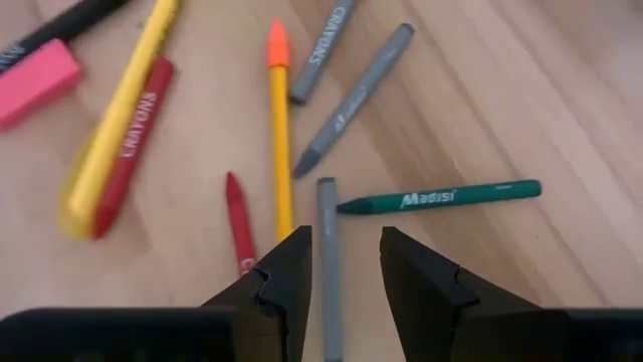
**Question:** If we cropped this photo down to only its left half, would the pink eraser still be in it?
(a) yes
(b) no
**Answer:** a

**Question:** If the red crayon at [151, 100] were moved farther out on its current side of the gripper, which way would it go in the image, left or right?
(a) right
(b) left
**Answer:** b

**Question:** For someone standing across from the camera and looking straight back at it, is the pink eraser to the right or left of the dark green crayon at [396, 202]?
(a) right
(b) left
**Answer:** a

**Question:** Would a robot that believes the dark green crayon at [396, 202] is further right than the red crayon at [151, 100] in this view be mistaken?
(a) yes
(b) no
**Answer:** b

